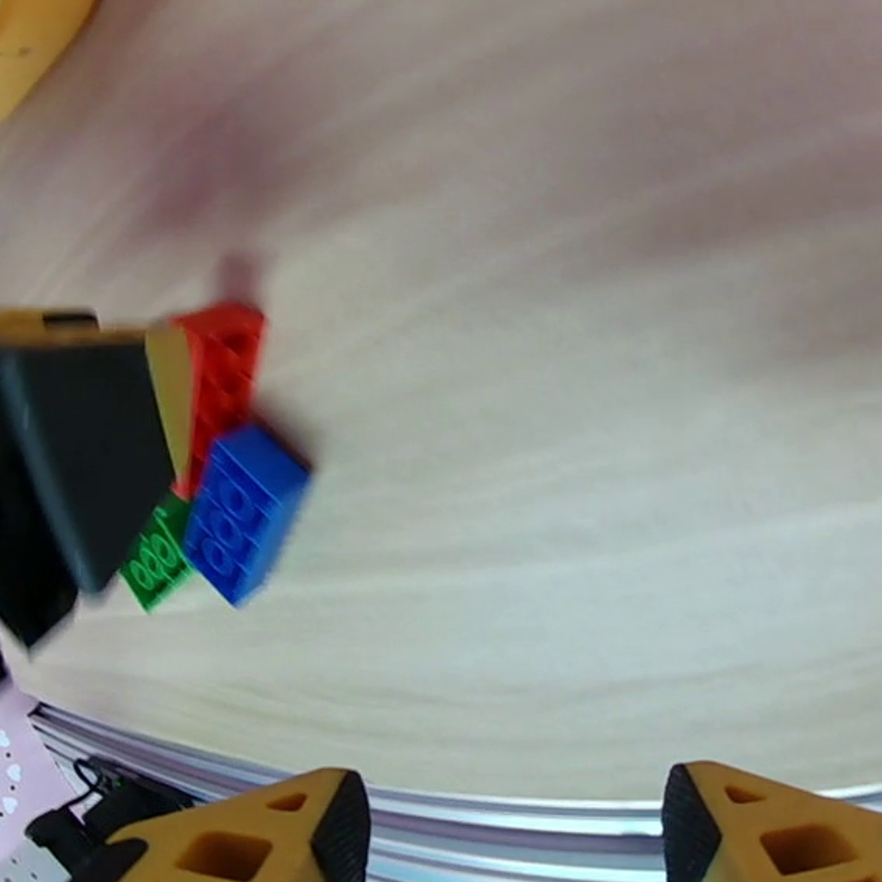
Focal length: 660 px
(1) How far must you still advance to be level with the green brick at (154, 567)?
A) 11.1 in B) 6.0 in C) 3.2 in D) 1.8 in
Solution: B
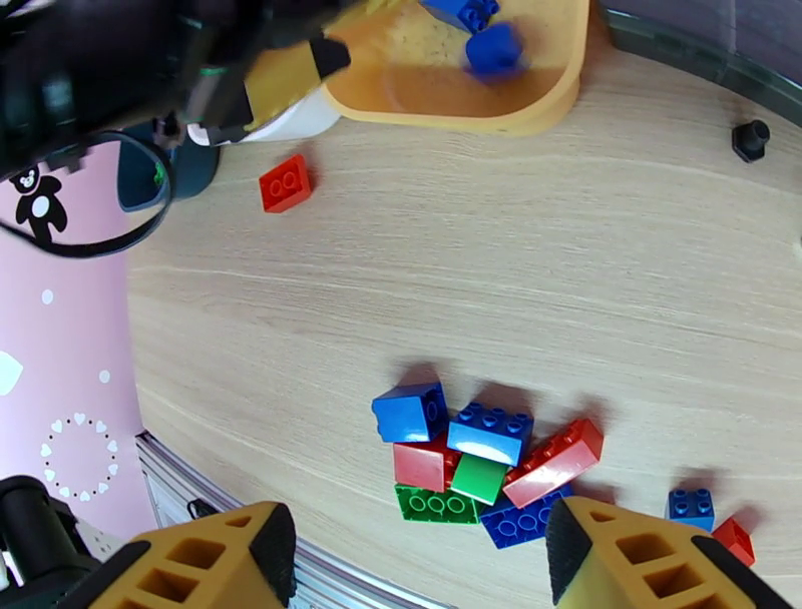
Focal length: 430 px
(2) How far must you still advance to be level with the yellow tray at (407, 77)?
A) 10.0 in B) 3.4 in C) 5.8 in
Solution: A
